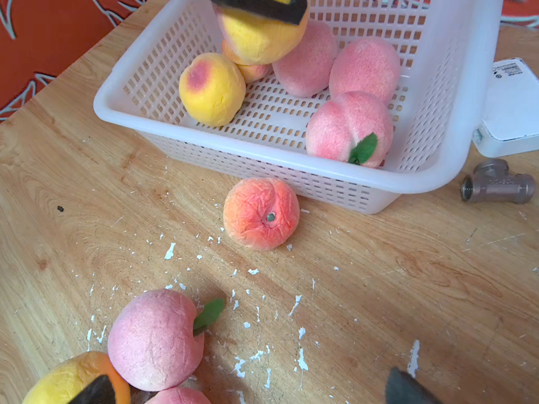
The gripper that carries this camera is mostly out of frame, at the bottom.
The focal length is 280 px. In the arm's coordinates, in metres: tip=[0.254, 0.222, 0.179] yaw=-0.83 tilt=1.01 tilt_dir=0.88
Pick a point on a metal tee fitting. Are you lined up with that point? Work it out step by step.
Metal tee fitting: at (490, 184)
Spot straight below the gripper: (293, 398)
Gap right in the image ≈ 0.190 m
Gap up in the image ≈ 0.159 m
Image right, in the arm's axes = (cos(yaw), sin(yaw)) = (cos(-0.83), sin(-0.83)) = (0.675, -0.738)
Image up, in the arm's axes = (-sin(yaw), cos(yaw)) = (0.738, 0.675)
Move = gap right · image right + gap up · image up = 0.190 · (0.675, -0.738) + 0.159 · (0.738, 0.675) = (0.246, -0.033) m
Goal = tip + move = (0.254, 0.222) + (0.246, -0.033) = (0.500, 0.189) m
Length of the move = √(0.246² + (-0.033)²) = 0.248 m
Lined up (within 0.02 m)? 0.248 ≥ 0.02, so no
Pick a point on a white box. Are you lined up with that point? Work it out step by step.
White box: at (526, 123)
Spot straight below the gripper: (293, 398)
Gap right in the image ≈ 0.242 m
Gap up in the image ≈ 0.219 m
Image right, in the arm's axes = (cos(yaw), sin(yaw)) = (cos(-0.83), sin(-0.83)) = (0.675, -0.738)
Image up, in the arm's axes = (-sin(yaw), cos(yaw)) = (0.738, 0.675)
Move = gap right · image right + gap up · image up = 0.242 · (0.675, -0.738) + 0.219 · (0.738, 0.675) = (0.325, -0.031) m
Goal = tip + move = (0.254, 0.222) + (0.325, -0.031) = (0.579, 0.191) m
Length of the move = √(0.325² + (-0.031)²) = 0.326 m
Lined up (within 0.02 m)? 0.326 ≥ 0.02, so no
